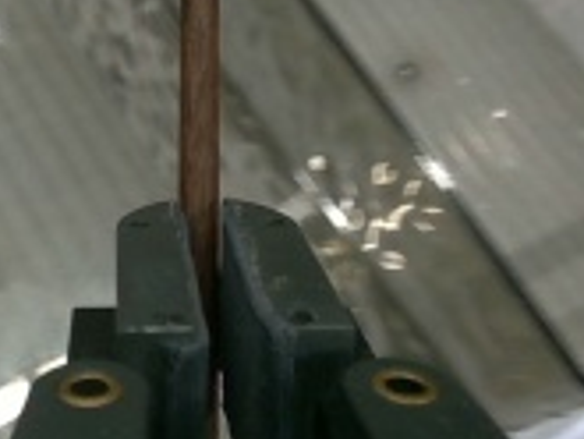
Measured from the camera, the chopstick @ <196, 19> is 97 mm away.
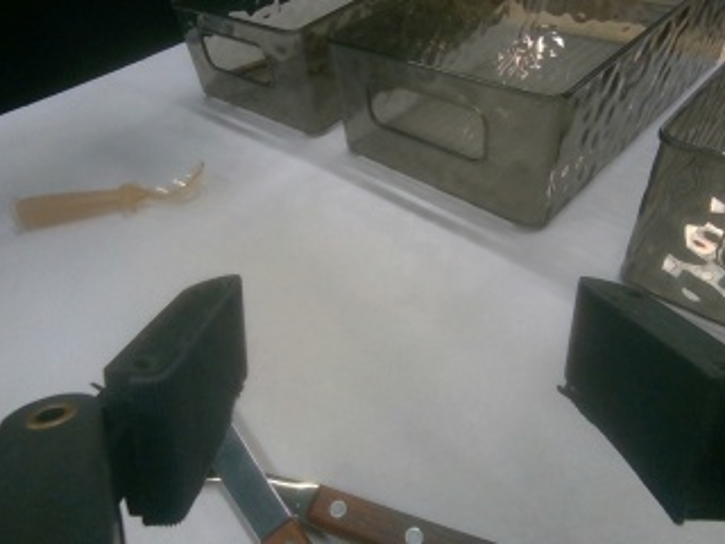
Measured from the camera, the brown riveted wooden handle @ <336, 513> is 165 mm away.
